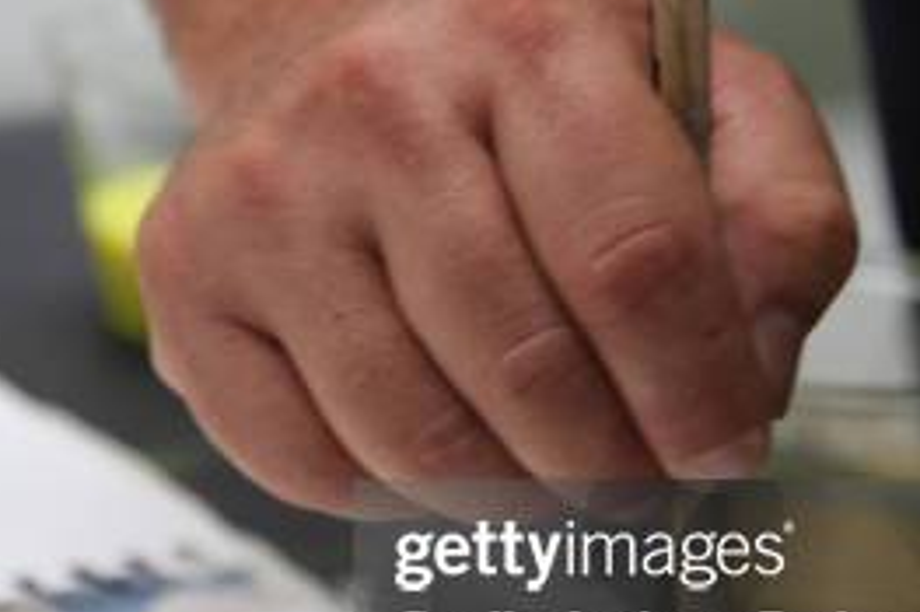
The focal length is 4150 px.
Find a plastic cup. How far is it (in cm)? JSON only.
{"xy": [113, 145], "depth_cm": 104.8}
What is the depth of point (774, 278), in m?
0.623
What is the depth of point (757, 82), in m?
0.651
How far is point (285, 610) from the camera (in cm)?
79.6
